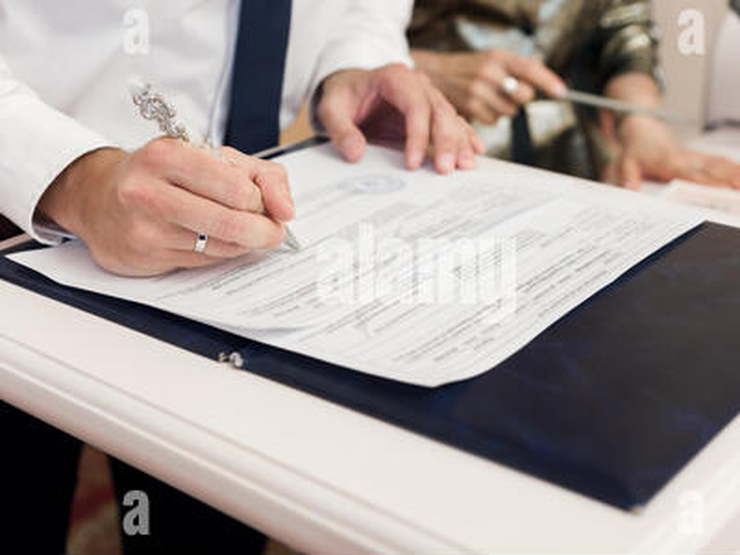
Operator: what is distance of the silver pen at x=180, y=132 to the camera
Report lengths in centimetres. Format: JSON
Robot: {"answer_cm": 66.2}
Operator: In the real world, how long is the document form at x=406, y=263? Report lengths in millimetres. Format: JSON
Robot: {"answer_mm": 335}
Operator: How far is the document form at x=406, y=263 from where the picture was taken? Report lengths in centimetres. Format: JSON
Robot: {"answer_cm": 66.1}
